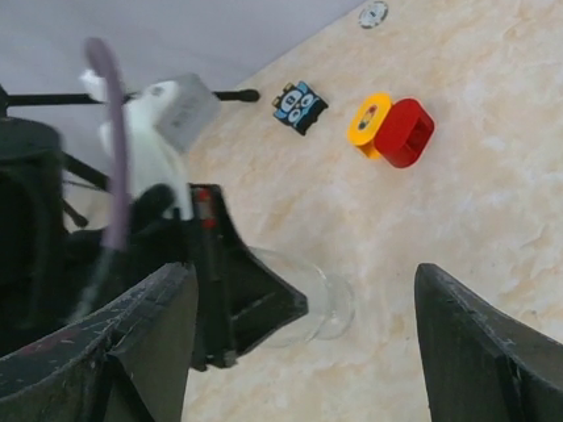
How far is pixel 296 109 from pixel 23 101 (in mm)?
298

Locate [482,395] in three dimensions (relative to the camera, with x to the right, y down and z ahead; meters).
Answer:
(0.032, 0.030, 0.090)

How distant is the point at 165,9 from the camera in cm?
71.6

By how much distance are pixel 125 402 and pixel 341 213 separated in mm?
504

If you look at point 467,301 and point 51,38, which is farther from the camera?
point 51,38

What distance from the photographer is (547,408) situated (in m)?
0.065

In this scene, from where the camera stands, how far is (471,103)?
546 mm

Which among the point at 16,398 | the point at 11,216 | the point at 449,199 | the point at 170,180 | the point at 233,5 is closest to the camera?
the point at 16,398

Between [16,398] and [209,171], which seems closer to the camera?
[16,398]

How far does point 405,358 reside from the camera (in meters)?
0.479

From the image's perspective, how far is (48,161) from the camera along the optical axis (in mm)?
225

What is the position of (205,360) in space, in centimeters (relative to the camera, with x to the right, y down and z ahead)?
(-3.9, 7.8, 30.0)

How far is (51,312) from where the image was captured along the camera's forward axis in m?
0.251

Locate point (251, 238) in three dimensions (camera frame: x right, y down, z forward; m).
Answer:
(-0.033, 0.031, 0.661)

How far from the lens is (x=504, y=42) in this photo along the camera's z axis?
55.2 centimetres

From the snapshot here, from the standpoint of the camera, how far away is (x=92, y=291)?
0.858 ft

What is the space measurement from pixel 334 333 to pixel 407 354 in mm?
72

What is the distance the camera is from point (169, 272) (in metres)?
0.135

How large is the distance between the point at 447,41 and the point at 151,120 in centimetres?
42.5

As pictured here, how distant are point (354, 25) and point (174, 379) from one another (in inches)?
25.72

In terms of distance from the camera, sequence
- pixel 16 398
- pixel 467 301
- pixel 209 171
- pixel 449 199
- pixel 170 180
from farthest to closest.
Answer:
pixel 209 171
pixel 449 199
pixel 170 180
pixel 467 301
pixel 16 398

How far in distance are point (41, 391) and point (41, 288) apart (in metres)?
0.189
